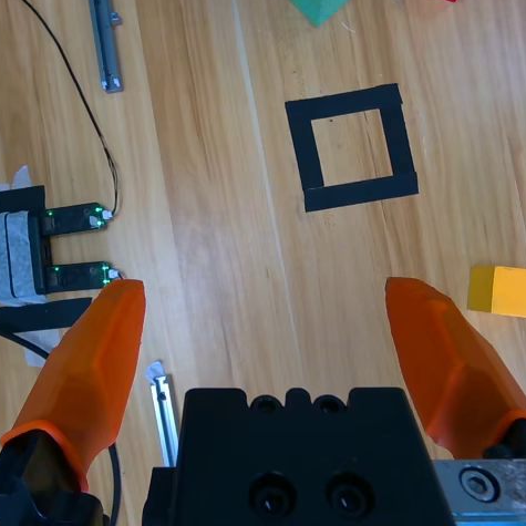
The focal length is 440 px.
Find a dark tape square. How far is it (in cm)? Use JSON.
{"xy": [351, 145], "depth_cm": 38.7}
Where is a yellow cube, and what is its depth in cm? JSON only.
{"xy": [506, 291], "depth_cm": 34.0}
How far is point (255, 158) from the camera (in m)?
0.39
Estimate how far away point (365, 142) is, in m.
0.39
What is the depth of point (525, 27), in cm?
38.9
